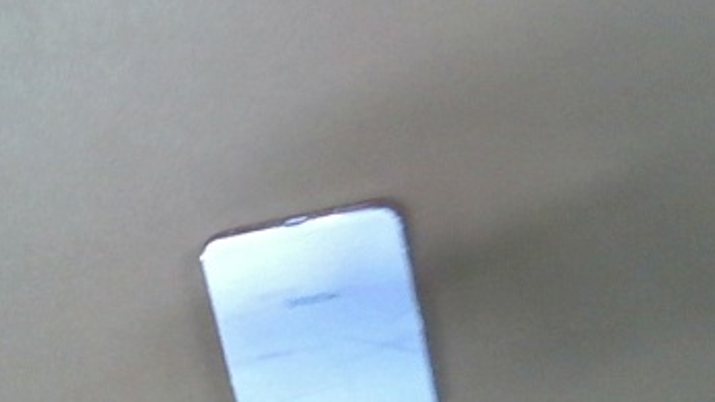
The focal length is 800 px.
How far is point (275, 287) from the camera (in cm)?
30.1
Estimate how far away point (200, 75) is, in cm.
30.3
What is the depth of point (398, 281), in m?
0.299
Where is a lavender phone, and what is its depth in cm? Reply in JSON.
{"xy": [322, 328], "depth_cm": 30.2}
